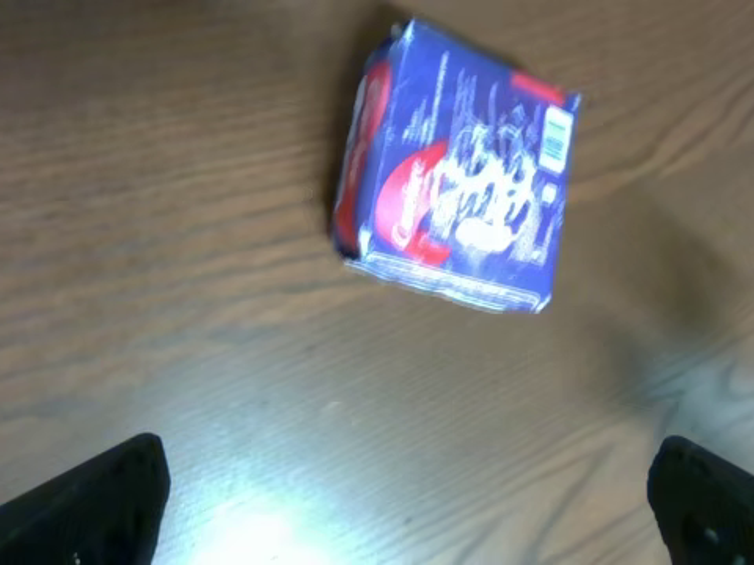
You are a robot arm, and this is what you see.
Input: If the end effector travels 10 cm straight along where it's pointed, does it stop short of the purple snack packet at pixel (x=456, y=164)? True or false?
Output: True.
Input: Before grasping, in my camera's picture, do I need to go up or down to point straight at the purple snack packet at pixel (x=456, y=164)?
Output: up
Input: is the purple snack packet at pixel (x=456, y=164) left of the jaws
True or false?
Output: False.
